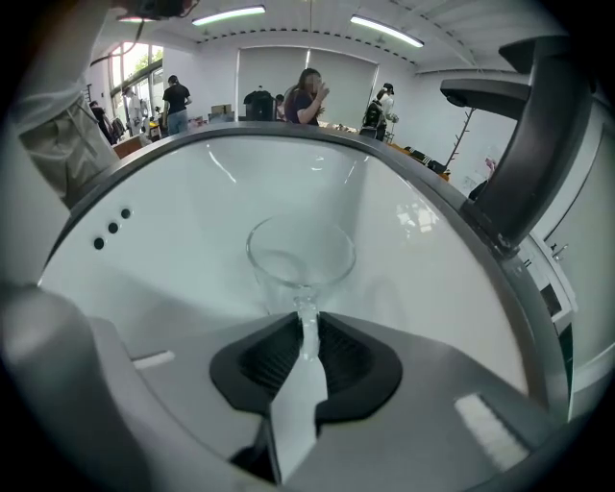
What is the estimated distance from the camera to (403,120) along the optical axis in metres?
2.732

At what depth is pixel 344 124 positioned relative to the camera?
10.888 feet

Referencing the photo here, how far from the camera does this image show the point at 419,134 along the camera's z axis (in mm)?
2453

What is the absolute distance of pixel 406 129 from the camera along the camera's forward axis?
8.982ft

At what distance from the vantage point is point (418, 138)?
2523 mm

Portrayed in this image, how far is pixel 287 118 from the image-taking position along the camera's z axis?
49.31 inches
